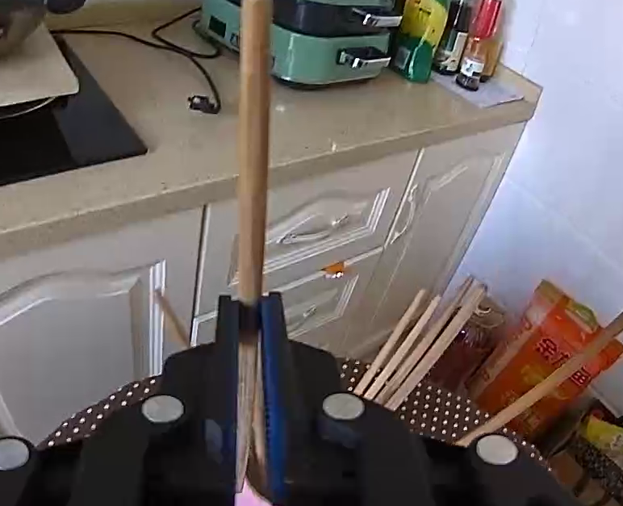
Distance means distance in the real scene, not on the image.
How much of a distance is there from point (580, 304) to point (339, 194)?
0.720 meters

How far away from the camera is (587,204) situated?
38.69 inches

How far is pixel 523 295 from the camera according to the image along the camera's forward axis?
118.3cm

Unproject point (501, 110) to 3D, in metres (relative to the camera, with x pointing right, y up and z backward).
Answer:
(0.395, 0.275, -0.931)

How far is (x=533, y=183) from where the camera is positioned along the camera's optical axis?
3.526 feet

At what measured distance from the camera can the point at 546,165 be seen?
1035mm

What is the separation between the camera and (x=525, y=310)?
44.51 inches

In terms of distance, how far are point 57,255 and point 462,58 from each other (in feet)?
2.861

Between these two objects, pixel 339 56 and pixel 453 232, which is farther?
pixel 453 232

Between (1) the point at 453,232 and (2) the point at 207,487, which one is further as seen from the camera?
(1) the point at 453,232

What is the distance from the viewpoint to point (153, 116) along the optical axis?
617 millimetres

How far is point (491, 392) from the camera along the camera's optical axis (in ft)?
3.910

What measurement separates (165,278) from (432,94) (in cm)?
60.3

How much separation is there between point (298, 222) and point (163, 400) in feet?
2.092

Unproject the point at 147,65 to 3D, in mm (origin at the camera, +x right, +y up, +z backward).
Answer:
(-264, 302, -733)

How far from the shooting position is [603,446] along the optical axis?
0.952 m

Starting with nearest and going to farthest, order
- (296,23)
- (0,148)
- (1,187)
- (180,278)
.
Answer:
(1,187) < (0,148) < (180,278) < (296,23)

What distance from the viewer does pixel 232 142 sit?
2.004 feet

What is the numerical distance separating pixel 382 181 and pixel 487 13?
1.575 ft

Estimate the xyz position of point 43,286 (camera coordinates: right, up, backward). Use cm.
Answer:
(-29.8, -4.5, -50.0)

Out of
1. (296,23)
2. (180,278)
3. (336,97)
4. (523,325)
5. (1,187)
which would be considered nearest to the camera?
(1,187)

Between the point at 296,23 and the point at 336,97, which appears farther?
the point at 336,97

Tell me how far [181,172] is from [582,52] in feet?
2.826
